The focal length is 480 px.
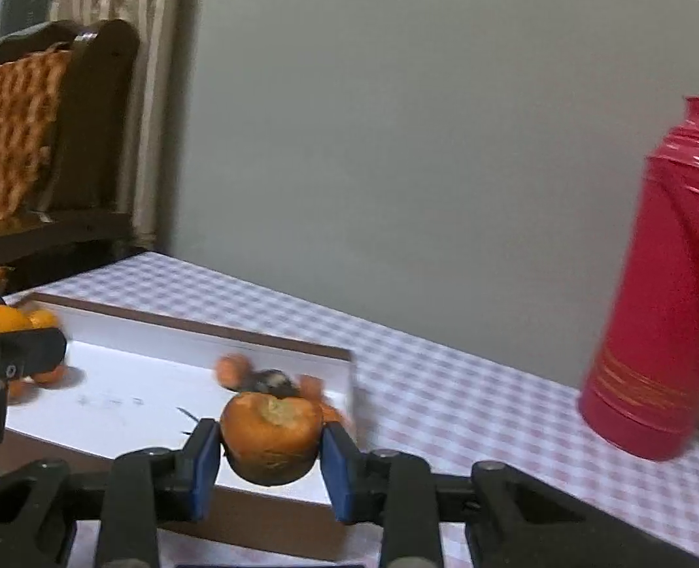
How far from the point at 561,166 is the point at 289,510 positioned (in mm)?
512

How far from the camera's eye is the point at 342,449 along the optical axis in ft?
0.377

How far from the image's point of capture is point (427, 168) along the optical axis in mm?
632

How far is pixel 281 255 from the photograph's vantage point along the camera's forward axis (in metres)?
0.745

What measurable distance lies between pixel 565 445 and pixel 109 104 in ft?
2.643

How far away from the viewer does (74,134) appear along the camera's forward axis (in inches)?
25.92

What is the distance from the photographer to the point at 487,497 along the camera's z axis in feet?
0.265

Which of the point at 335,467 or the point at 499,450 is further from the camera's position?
the point at 499,450

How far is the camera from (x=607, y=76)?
51.0 cm

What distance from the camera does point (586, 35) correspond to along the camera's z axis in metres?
0.508

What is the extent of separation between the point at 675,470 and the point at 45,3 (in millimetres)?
1978

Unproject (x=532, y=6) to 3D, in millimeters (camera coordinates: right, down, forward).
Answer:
(250, -357, 527)

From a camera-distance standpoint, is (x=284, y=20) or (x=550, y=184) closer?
(x=550, y=184)

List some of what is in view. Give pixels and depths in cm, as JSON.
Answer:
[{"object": "pink checked tablecloth", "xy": [511, 416], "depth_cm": 47.0}, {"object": "rough persimmon-like orange fruit", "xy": [269, 435], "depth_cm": 13.1}]

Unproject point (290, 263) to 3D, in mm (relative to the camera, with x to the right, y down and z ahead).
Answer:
(-89, -32, 742)

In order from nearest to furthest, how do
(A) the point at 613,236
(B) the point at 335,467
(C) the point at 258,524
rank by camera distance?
1. (B) the point at 335,467
2. (C) the point at 258,524
3. (A) the point at 613,236

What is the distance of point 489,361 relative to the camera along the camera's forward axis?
1.966 ft

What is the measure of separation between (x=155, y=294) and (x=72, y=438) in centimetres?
32.8
